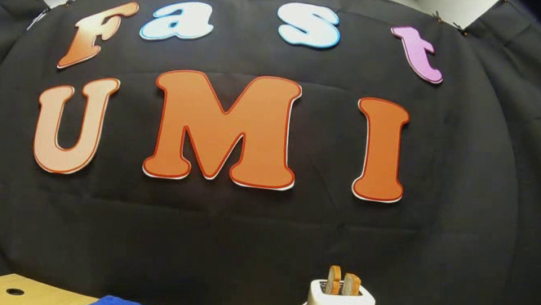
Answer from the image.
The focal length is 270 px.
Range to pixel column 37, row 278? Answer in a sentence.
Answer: The distance from the camera to pixel column 37, row 278 comes out to 42.1cm.
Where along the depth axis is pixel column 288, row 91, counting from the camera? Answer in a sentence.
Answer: The scene depth at pixel column 288, row 91 is 62.7cm.
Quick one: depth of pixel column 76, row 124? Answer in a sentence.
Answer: The depth of pixel column 76, row 124 is 54.3cm.
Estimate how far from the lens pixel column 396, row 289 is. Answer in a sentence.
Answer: The camera is separated from pixel column 396, row 289 by 56.2cm.
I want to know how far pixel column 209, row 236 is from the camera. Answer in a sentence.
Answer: The camera is separated from pixel column 209, row 236 by 54.4cm.
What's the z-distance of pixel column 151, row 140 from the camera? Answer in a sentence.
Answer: Pixel column 151, row 140 has a depth from the camera of 56.4cm.
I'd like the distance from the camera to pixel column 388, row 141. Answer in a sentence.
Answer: From the lens, pixel column 388, row 141 is about 63.0cm away.
